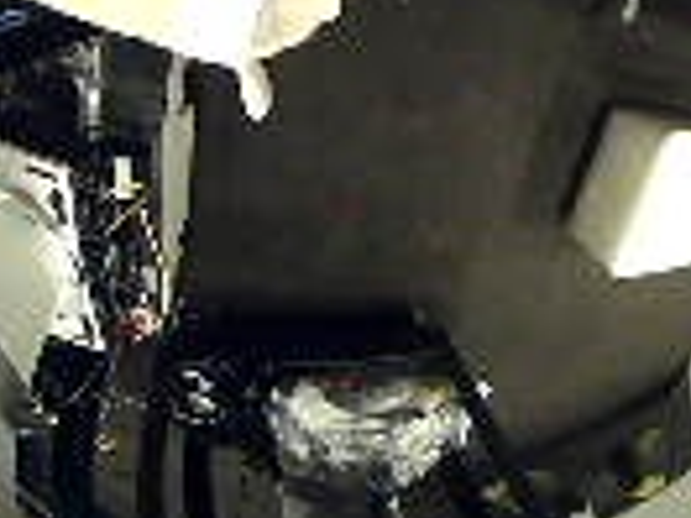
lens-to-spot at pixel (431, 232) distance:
1.3 meters
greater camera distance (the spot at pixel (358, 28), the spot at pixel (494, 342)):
the spot at pixel (494, 342)
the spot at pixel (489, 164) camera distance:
1.2 meters
